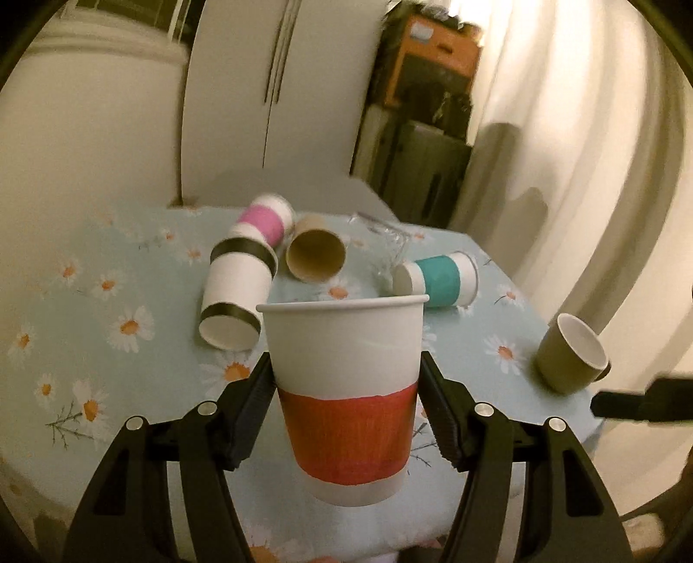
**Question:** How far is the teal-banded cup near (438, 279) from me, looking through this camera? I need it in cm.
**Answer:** 29.4 cm.

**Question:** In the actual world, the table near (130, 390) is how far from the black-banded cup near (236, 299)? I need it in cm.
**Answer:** 13.1 cm.

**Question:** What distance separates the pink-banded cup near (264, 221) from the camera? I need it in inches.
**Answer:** 12.4 in.

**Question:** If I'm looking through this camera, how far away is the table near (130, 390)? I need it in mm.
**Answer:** 159 mm.

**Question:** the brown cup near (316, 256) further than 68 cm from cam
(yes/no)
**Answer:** No.

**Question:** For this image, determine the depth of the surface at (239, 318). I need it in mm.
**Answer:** 196 mm.

